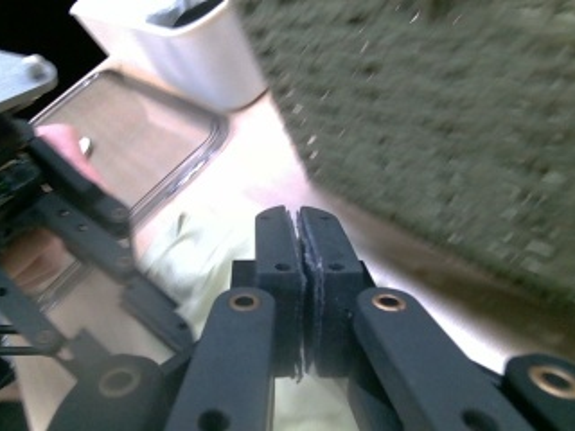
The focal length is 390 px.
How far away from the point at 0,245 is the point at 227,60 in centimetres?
18.5

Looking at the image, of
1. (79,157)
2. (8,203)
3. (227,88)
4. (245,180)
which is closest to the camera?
(8,203)

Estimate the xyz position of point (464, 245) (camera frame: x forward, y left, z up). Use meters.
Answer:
(0.161, -0.070, -0.012)

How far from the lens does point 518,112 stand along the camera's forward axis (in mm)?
103

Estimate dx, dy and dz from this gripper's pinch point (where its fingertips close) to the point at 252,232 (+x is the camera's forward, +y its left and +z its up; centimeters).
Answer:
(11.2, 2.1, -0.4)

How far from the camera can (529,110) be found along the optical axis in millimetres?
100

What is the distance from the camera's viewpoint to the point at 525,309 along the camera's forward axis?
152 mm

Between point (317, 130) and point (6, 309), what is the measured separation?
14.4 centimetres

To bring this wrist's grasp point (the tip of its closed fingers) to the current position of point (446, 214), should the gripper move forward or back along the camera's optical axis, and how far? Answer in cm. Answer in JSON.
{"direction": "forward", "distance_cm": 4.2}

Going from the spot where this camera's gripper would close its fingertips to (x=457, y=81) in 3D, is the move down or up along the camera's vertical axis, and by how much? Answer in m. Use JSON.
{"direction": "up", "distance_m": 0.043}

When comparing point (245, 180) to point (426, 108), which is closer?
point (426, 108)

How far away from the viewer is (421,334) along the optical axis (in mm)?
63

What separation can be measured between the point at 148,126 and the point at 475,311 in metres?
0.296

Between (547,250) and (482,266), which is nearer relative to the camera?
(547,250)

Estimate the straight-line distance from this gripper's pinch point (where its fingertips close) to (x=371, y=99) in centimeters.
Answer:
6.1

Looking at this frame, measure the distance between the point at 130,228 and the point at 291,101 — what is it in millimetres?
93

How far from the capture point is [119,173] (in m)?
0.313

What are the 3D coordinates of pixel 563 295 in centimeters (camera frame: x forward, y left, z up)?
(14.0, -9.4, -2.7)

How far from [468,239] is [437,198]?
21mm

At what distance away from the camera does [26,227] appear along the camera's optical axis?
15.7 centimetres

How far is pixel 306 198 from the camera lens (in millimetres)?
226

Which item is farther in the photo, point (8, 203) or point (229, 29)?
point (229, 29)

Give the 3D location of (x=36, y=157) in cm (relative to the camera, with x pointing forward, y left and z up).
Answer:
(15.7, 10.6, 2.5)

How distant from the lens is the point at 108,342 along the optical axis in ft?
0.694

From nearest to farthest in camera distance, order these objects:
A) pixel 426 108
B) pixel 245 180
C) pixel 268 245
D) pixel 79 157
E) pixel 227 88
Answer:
pixel 268 245 < pixel 426 108 < pixel 79 157 < pixel 245 180 < pixel 227 88

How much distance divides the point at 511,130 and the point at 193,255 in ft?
0.570

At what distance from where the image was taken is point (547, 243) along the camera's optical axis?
128mm
